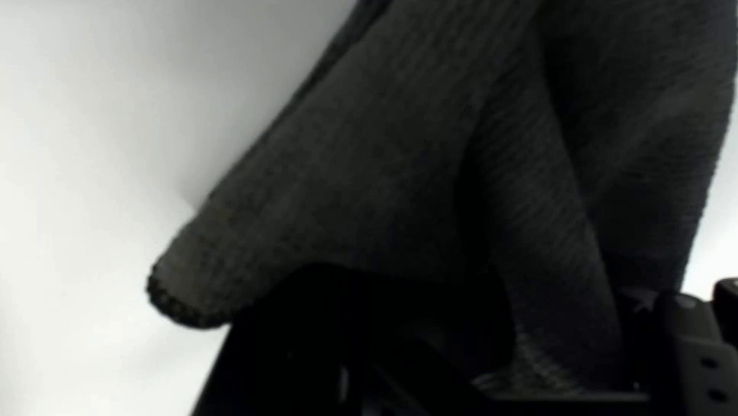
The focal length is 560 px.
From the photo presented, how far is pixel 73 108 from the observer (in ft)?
0.387

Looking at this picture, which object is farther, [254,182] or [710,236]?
[710,236]

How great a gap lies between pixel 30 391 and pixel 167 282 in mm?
57

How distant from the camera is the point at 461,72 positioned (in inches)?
4.24

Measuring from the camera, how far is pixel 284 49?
4.80 inches

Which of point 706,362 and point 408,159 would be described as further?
point 408,159

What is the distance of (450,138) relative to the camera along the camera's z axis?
0.373ft

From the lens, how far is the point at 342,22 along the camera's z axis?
0.401 feet

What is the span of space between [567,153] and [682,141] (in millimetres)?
27

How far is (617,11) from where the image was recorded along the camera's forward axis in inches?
4.35

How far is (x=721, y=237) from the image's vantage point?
0.555 ft

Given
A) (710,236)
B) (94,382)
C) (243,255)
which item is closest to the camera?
(243,255)

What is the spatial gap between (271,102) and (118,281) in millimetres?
56

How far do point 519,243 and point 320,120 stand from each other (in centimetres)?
5.0

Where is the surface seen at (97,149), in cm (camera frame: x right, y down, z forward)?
(-5.8, -1.2, 12.2)

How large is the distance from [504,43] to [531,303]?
5.7 centimetres

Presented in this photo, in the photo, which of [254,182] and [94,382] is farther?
[94,382]

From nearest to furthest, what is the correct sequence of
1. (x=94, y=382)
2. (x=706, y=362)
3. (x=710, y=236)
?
(x=706, y=362), (x=94, y=382), (x=710, y=236)

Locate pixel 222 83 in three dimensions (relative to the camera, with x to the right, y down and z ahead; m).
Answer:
(-0.032, -0.027, 0.122)

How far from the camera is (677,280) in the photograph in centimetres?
14.3

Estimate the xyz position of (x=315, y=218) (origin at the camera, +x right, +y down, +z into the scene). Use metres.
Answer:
(-0.011, 0.002, 0.116)

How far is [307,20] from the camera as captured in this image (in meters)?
0.121

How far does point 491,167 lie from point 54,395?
0.119 m
